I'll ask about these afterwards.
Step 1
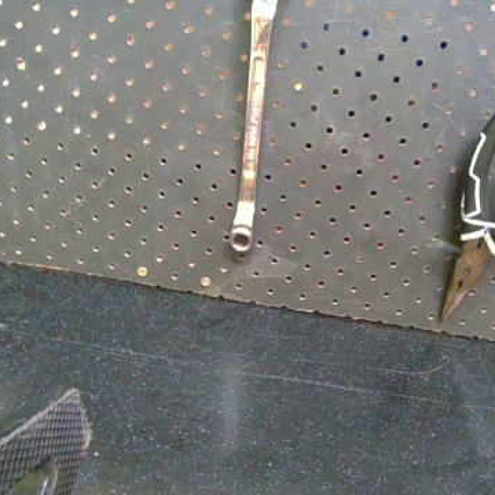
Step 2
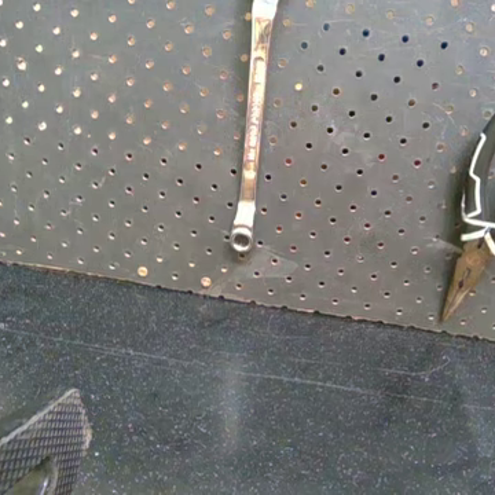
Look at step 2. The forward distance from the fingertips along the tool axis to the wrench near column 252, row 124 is 24.2 cm.
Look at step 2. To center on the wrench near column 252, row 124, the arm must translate left.
